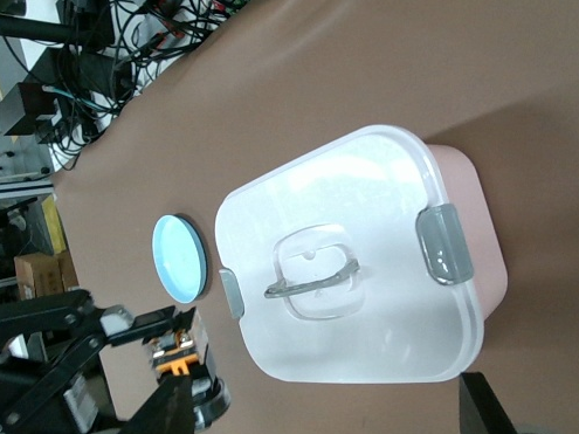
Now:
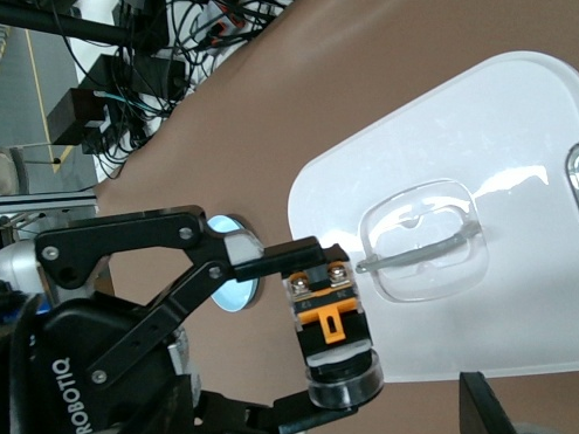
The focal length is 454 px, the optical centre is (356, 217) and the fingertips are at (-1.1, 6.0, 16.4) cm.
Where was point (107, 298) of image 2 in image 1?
[18, 362]
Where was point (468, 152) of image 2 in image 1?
[348, 204]
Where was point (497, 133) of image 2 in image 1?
[368, 192]
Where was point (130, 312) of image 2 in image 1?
[36, 371]
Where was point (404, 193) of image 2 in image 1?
[303, 230]
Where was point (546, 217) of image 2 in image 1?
[404, 264]
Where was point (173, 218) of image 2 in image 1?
[60, 310]
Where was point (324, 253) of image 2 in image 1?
[175, 322]
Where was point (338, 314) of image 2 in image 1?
[185, 364]
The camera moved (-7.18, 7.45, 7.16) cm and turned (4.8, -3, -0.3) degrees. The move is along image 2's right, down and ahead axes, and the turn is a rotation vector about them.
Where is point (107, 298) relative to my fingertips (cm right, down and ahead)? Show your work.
In image 1: (18, 362)
Lens distortion: small
With the camera's turn undone = (18, 362) rotated by (-4.8, 3, 0.3) degrees = (43, 397)
Shift in y = 397 − 298 = 99 px
Pixels from centre = 397 − 217 = 180 px
Depth = (focal length × move down − pixels from centre × move ahead) ÷ shift = (454 × 7.45 − 180 × 7.16) ÷ 99 = (3382.3 − 1288.8) ÷ 99 = 2093.5 ÷ 99 = 21.1 cm
Right of the camera = (x − centre x) × depth ÷ focal length = (107 − 356) × 21.1 ÷ 454 = -11.6 cm
Down from the camera = (y − centre y) × depth ÷ focal length = (298 − 217) × 21.1 ÷ 454 = 3.8 cm
Offset = (right, down, depth) − fingertips = (-11.6, 3.8, 21.1) − (-1.1, 6.0, 16.4) = (-10.5, -2.2, 4.7) cm
Would closing now pinch that exact spot? no
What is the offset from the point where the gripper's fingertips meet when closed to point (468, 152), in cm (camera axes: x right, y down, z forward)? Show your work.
In image 1: (348, 204)
Lens distortion: small
With the camera's turn undone = (348, 204) rotated by (-4.8, 3, 0.3) degrees = (372, 242)
Shift in x = 372 − 468 = -96 px
Pixels from centre = 372 − 356 = 16 px
Depth = (focal length × move right − pixels from centre × move ahead) ÷ shift = (454 × (-7.18) − 16 × 7.16) ÷ (-96) = (-3259.72 − 114.56) ÷ (-96) = -3374.28 ÷ (-96) = 35.1 cm
Right of the camera = (x − centre x) × depth ÷ focal length = (468 − 356) × 35.1 ÷ 454 = 8.7 cm
Down from the camera = (y − centre y) × depth ÷ focal length = (152 − 217) × 35.1 ÷ 454 = -5.0 cm
Offset = (right, down, depth) − fingertips = (8.7, -5.0, 35.1) − (-1.1, 6.0, 16.4) = (9.8, -11.0, 18.7) cm
Would closing now pinch that exact spot? no
